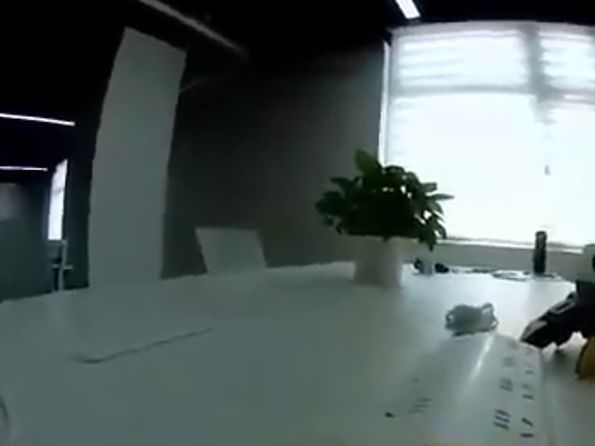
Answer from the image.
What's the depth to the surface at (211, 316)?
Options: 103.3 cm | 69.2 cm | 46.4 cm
46.4 cm
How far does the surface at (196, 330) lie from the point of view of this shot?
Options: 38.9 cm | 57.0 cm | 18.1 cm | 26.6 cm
38.9 cm
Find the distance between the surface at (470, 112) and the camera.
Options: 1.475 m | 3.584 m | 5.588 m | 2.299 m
2.299 m
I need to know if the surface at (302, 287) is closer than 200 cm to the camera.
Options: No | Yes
Yes
